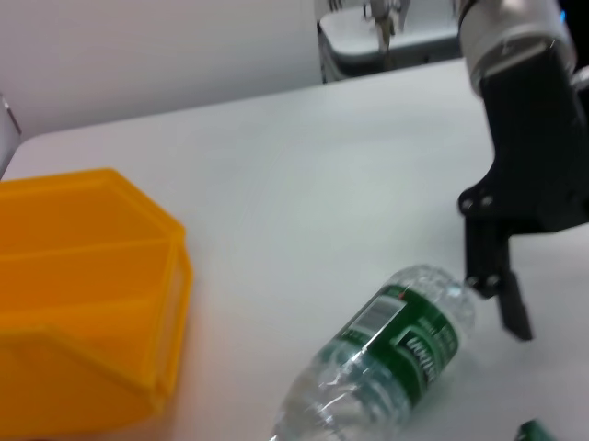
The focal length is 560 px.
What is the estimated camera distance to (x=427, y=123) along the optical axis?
59.2 centimetres

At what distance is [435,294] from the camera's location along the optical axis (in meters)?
0.338

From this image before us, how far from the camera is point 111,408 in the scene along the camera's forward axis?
330 millimetres

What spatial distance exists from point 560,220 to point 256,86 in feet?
1.749

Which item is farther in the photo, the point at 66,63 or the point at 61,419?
the point at 66,63

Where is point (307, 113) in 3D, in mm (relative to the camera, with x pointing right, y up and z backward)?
(22, 126, -644)

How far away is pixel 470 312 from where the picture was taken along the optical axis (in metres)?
0.350

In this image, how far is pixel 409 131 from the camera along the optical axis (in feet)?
1.921

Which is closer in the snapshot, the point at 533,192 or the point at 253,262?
the point at 533,192

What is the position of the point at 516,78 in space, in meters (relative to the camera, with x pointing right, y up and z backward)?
(0.118, 0.075, -0.293)

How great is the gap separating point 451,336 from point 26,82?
0.606 meters

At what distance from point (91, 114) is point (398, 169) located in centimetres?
42.1

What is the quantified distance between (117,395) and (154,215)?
0.134 metres

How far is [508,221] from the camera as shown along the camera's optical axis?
29.1 centimetres

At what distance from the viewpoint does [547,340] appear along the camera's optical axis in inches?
14.52

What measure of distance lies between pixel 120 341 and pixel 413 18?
5.791 ft

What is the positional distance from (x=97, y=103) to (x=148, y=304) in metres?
0.387

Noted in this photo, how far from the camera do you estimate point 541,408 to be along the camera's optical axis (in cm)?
33.4

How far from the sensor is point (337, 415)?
11.60 inches

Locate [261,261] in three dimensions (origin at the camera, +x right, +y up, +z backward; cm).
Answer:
(-2.2, -3.2, -46.5)

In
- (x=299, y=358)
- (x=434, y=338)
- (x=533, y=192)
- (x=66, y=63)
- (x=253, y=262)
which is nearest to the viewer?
(x=533, y=192)

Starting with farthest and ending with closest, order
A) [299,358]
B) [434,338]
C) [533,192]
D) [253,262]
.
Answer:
[253,262] → [299,358] → [434,338] → [533,192]

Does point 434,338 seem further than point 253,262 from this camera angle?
No
